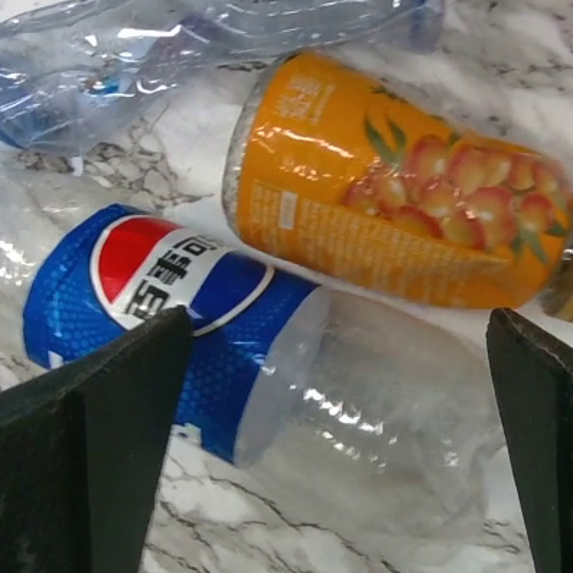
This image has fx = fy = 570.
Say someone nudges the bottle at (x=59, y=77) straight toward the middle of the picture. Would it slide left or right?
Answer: Right
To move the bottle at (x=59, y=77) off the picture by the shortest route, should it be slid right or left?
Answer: Left
